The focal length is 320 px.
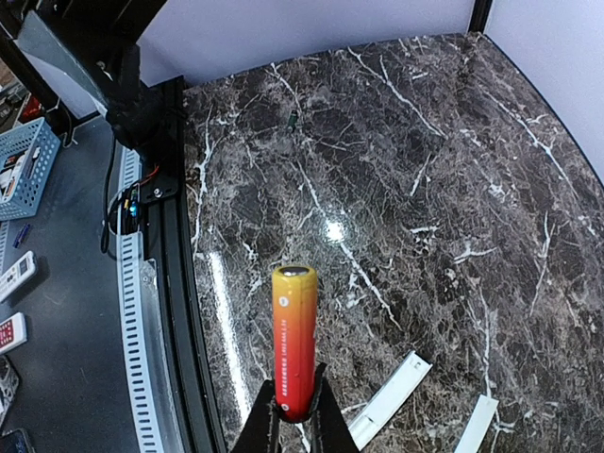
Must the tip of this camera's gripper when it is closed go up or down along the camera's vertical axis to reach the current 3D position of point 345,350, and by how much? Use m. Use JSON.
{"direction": "down", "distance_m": 0.095}

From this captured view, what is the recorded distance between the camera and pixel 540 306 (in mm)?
343

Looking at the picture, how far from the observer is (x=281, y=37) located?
22.98 inches

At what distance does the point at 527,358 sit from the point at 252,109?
57.8cm

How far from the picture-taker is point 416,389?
332 mm

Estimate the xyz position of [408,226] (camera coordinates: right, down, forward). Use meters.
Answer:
(0.155, -0.001, 0.417)

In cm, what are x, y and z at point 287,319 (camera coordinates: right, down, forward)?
(-0.1, 2.1, 7.2)

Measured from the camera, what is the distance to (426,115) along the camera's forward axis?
0.492 m

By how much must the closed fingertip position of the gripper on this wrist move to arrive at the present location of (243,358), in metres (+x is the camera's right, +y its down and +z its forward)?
(-0.062, 0.109, 0.280)

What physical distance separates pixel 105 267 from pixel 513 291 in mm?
598

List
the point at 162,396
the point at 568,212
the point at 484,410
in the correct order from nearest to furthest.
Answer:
the point at 484,410 < the point at 162,396 < the point at 568,212

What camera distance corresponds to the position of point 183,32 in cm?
52.1

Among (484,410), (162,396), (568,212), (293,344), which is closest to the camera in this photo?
(293,344)

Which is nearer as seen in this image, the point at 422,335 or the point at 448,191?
the point at 422,335

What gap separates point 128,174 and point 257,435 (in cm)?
55.6

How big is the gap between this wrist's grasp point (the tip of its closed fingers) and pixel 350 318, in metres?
0.299

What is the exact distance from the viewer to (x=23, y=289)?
17.66 inches

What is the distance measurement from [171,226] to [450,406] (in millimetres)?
454

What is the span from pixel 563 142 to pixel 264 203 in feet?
1.821

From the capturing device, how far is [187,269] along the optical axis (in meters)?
0.434

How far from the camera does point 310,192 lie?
1.501ft

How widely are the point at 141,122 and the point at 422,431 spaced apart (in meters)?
0.544

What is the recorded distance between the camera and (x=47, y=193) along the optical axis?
1.760 feet

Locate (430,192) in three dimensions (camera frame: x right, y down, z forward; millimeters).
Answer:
(197, -49, 433)

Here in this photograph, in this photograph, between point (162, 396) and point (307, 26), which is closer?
point (162, 396)

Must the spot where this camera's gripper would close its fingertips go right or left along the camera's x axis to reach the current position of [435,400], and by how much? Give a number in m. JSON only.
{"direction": "right", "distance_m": 0.169}
